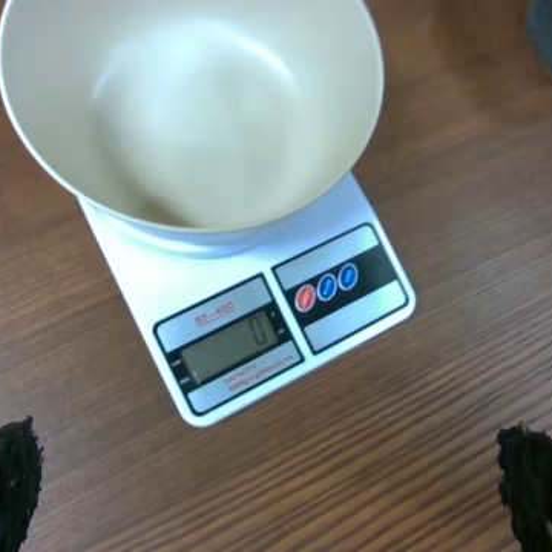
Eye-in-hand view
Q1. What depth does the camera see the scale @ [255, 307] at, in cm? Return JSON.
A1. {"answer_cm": 27.9}

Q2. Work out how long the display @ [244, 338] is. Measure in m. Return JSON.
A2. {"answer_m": 0.052}

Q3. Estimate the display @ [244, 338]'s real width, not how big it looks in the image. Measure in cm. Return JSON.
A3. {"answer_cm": 2.0}

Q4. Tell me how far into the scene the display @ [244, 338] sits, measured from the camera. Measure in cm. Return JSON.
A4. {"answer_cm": 27.7}

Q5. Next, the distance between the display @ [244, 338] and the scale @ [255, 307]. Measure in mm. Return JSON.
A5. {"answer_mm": 18}

